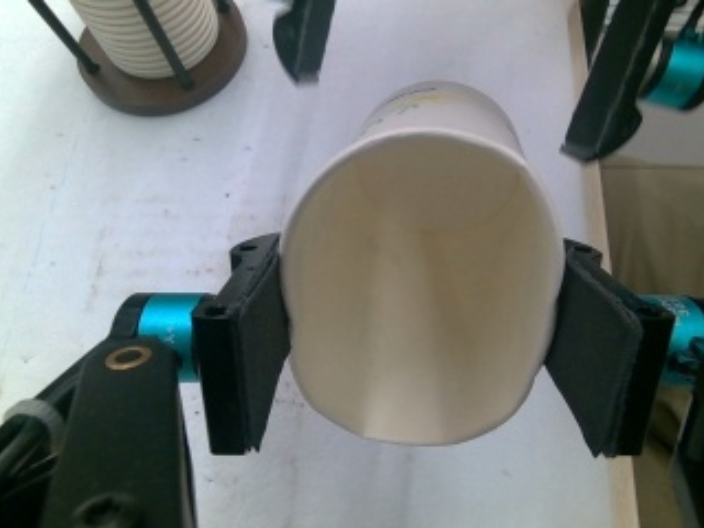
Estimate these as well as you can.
**I need to know: is the spot at [221, 249] over 8 in from the camera? Answer yes or no.**
yes

**Is the spot at [161, 366] in excess of 5.7 in from the lens? Answer yes or no.**
no

**What is the depth value of the spot at [135, 493] (inches)?**
1.9 in

**I'd like the distance from the camera to the spot at [654, 82]. Give it in inches.**
4.3 in

**Any idea how far the spot at [161, 366] is from the spot at [135, 493] (inches)?**
0.9 in

**Give the 3D distance separating the spot at [221, 249] and the spot at [645, 375]. Give it in inches.**
8.9 in

